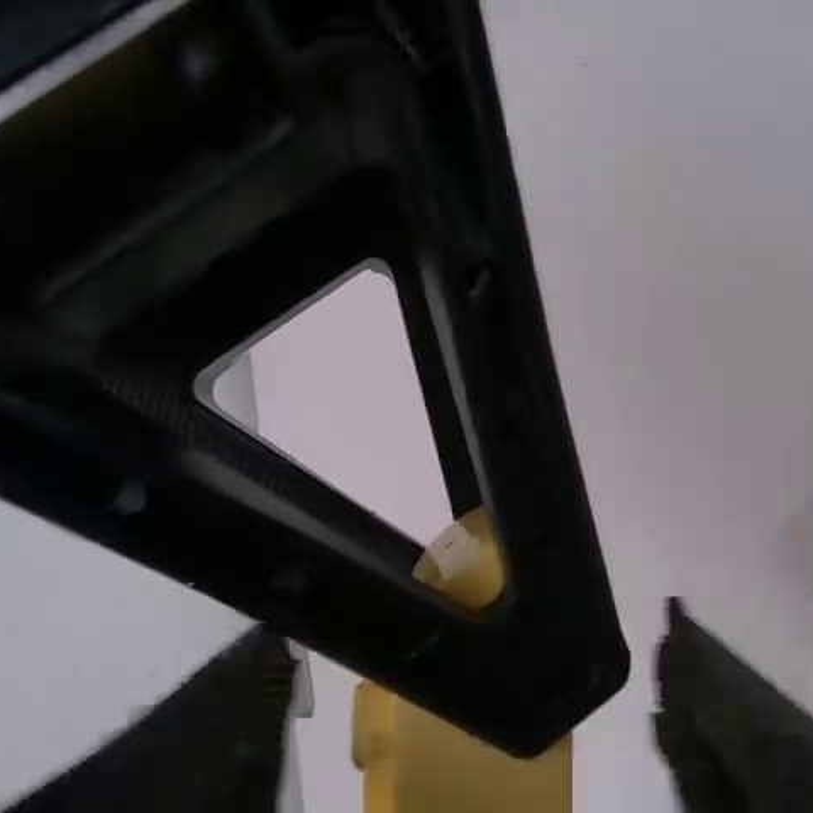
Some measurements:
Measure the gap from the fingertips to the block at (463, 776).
1.6 cm.
